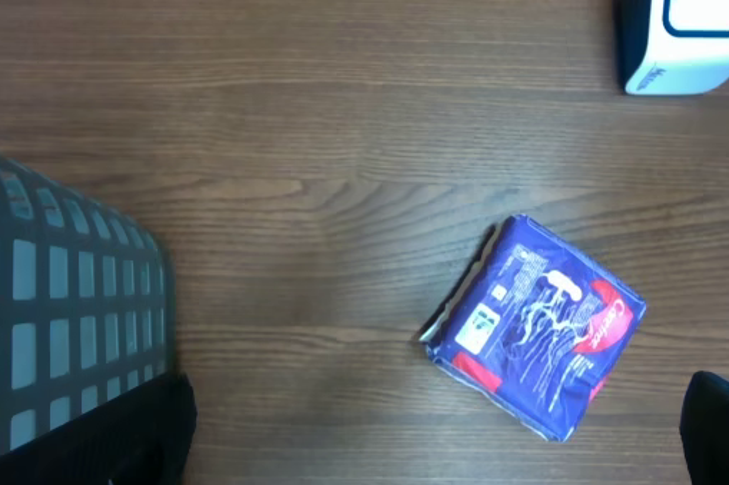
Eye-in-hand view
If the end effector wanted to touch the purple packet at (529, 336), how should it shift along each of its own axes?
right by 7.1 cm, down by 14.3 cm and forward by 19.9 cm
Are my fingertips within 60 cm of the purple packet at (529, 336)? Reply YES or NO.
YES
